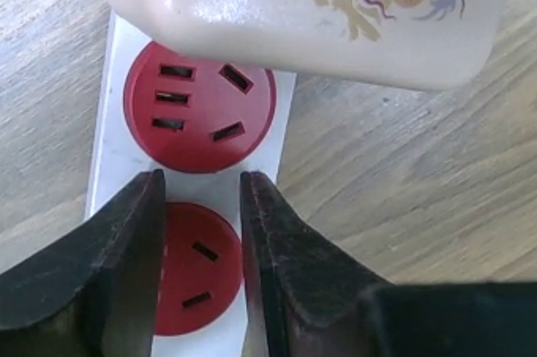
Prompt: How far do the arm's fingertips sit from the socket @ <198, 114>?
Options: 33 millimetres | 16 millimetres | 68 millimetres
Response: 16 millimetres

